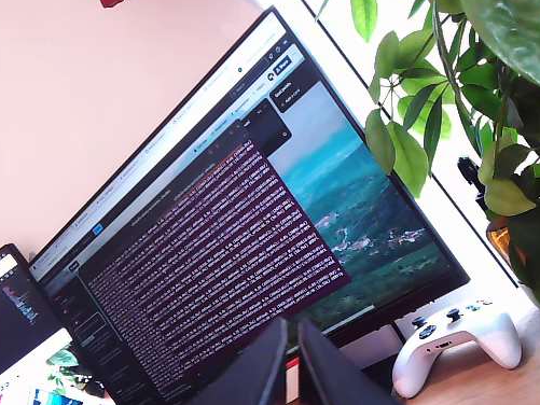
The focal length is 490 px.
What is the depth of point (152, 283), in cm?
64.4
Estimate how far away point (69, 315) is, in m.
0.739
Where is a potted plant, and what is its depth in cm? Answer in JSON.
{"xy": [527, 39], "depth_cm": 34.5}
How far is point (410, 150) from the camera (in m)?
0.519
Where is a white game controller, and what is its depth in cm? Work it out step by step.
Location: (486, 324)
Edge pixels: (395, 363), (515, 328)
Span in the image = √((515 - 395)² + (363 - 328)²) = 125 px
Physical span ≈ 14.4 cm
Distance = focal length × physical span / span in the image = 490 × 14.4 / 125 = 56.4 cm
